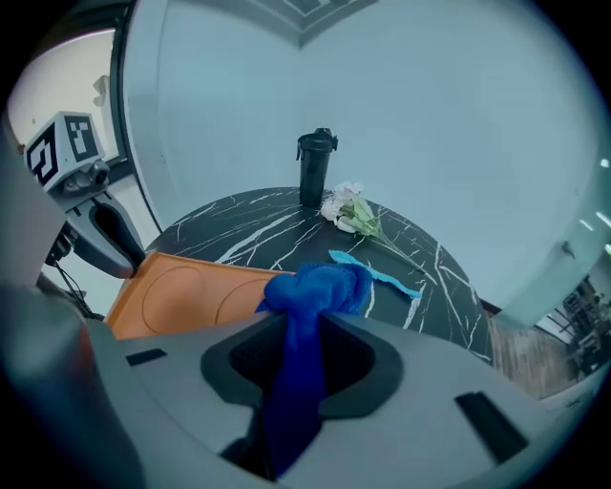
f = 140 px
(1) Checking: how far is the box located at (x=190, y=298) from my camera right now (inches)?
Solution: ~4.7 in
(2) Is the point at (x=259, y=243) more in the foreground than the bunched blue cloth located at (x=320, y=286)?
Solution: no
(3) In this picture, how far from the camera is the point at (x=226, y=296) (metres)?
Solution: ~0.128 m
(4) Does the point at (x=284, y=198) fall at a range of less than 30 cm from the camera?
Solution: no
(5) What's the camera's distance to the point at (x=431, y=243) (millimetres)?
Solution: ~344 mm
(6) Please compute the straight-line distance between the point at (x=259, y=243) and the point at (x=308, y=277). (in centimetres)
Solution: ~20.5 cm
